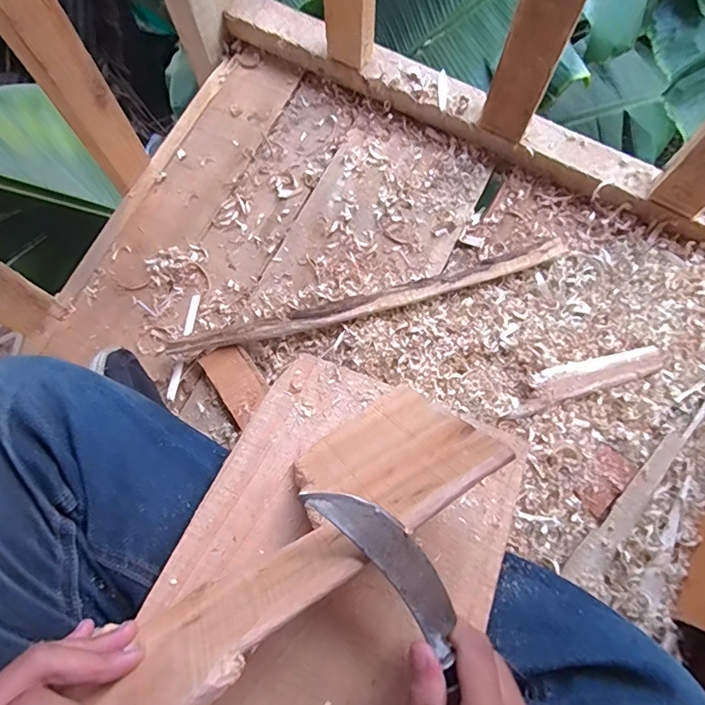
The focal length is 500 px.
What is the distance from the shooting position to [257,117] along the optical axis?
613 mm

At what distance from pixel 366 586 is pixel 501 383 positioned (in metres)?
0.28

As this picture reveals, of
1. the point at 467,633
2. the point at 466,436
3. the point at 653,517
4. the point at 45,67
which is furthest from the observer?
the point at 653,517

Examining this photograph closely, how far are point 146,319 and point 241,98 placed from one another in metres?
0.30

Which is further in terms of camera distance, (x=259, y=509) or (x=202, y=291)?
(x=202, y=291)

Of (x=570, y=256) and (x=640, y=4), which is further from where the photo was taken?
(x=640, y=4)

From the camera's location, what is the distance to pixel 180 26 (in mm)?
596

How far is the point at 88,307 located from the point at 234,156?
0.795 feet

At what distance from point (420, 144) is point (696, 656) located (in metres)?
0.58

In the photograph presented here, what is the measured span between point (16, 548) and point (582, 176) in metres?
0.61

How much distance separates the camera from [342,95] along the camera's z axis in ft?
2.03

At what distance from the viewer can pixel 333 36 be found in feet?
1.82

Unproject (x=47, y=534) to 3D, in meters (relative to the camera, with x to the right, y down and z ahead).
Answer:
(-0.182, 0.109, 0.302)

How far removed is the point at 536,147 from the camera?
567 mm

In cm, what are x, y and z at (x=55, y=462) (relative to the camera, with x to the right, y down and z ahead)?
(-18.1, 6.7, 30.8)

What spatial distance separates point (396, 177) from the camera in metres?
0.59

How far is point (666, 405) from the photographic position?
0.51 m

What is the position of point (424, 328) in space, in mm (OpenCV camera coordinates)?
(78, -26, 546)

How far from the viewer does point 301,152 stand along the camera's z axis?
60.7cm

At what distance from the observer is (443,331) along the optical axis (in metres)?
0.55

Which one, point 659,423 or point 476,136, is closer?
point 659,423

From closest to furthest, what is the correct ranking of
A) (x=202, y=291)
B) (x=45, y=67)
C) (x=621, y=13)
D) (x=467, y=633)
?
1. (x=467, y=633)
2. (x=45, y=67)
3. (x=202, y=291)
4. (x=621, y=13)

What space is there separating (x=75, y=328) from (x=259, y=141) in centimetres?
30.2
